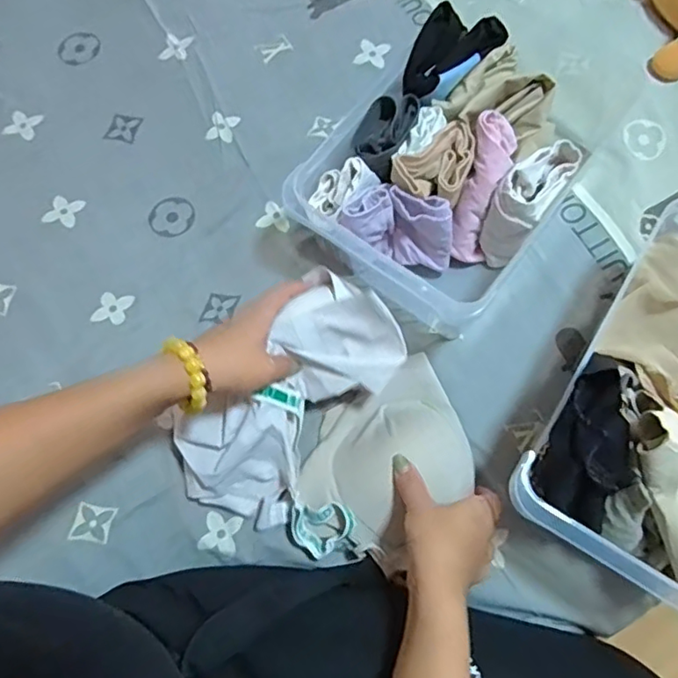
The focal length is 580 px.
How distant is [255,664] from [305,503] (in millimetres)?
163

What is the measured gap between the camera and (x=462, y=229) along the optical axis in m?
0.605

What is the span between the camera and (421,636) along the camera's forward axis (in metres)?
0.414

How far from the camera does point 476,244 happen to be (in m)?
0.629

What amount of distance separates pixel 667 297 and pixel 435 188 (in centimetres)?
24.4

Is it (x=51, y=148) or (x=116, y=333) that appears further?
(x=51, y=148)

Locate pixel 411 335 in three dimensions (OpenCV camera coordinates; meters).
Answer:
(0.079, -0.003, 0.635)

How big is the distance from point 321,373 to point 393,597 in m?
0.210

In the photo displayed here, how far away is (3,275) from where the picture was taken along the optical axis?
2.160ft

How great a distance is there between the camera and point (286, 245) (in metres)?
0.654

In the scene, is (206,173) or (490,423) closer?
(490,423)

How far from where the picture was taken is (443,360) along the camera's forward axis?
2.042ft

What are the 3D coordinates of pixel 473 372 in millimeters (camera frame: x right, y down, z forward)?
(142, 36, 613)

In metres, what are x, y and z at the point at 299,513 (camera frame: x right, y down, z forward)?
(-0.037, 0.164, 0.544)

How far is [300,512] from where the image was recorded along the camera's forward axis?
21.37 inches

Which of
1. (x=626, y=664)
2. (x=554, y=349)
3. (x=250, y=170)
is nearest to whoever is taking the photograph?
(x=626, y=664)

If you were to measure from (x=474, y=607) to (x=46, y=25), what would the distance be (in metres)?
0.863

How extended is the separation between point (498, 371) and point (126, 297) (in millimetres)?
419

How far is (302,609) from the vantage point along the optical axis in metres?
0.448

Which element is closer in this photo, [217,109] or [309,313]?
[309,313]

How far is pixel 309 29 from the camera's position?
74.2 centimetres

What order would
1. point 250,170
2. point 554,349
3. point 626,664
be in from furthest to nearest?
point 250,170 → point 554,349 → point 626,664

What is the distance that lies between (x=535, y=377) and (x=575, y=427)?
16.5 cm
